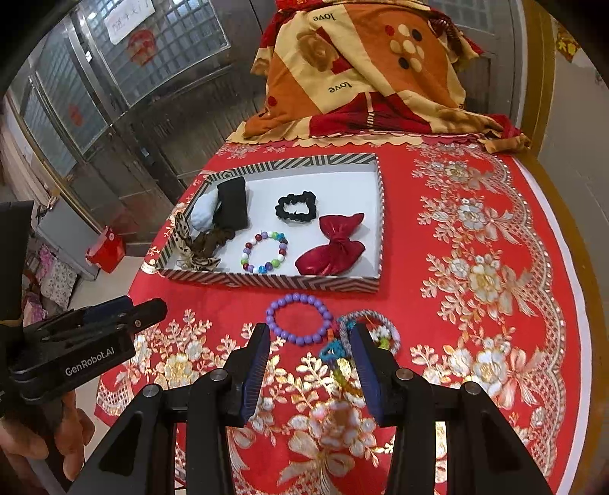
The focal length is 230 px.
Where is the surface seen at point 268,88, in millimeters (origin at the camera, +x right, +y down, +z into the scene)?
(-101, -482, 481)

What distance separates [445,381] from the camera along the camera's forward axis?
0.185m

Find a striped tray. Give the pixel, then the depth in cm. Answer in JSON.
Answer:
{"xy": [266, 284], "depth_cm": 27.8}

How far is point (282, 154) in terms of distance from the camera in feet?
1.533

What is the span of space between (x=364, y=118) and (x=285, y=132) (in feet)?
0.616

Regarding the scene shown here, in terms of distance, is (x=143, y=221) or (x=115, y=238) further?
(x=115, y=238)

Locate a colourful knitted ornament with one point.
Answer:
(375, 331)

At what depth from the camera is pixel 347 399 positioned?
20.2 centimetres

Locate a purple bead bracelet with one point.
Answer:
(298, 319)

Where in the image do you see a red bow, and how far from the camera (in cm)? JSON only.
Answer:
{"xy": [332, 245], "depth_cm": 27.3}

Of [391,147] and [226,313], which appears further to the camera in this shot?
[391,147]

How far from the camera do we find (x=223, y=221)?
0.335 metres

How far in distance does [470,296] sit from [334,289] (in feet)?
0.531

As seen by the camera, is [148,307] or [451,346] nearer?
[148,307]

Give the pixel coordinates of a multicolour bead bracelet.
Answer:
[263, 252]

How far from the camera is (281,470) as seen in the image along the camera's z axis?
0.566ft

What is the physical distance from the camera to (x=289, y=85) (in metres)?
0.463

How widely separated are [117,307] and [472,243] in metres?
0.411

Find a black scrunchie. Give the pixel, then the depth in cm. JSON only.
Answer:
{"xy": [296, 207], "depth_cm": 35.4}

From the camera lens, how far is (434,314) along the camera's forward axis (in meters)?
0.224

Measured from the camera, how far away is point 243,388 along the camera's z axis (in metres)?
0.074

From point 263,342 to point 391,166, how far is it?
379 millimetres

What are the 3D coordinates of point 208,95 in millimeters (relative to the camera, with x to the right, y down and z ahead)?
(-380, -674, 662)
